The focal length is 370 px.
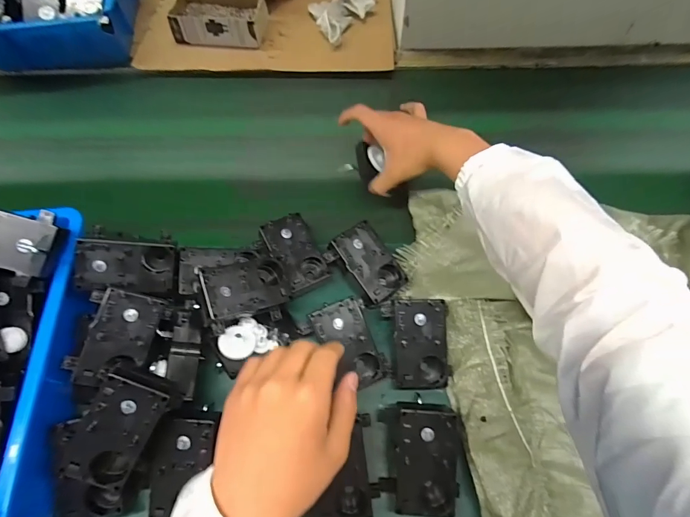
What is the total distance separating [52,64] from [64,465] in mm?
794

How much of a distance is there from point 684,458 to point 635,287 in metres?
0.111

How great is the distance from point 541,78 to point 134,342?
89.9 cm

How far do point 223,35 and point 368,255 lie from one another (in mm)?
587

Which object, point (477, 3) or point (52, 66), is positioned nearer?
point (52, 66)

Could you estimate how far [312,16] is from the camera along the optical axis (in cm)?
80.2

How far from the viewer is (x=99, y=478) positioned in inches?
13.66

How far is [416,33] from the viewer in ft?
3.667

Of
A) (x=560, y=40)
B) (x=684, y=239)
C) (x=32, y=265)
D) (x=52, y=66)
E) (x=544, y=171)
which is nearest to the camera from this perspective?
(x=544, y=171)

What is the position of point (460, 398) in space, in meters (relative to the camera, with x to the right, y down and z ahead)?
(0.133, 0.162, 0.437)

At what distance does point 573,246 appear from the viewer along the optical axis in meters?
0.292

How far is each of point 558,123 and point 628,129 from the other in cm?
17.7

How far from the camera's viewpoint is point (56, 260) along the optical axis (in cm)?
41.5

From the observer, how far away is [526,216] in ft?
1.058

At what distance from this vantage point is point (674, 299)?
0.255 meters

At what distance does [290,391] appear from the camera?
25.5cm

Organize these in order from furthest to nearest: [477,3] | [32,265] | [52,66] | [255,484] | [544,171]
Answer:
[477,3]
[52,66]
[32,265]
[544,171]
[255,484]

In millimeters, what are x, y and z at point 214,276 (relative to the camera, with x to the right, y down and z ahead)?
(-145, 20, 413)

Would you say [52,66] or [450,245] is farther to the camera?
[52,66]

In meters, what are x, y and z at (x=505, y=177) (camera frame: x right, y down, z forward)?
(0.148, -0.075, 0.345)

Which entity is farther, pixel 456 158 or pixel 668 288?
pixel 456 158

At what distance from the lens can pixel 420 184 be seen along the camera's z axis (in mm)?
579

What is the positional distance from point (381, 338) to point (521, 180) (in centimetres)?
25.3
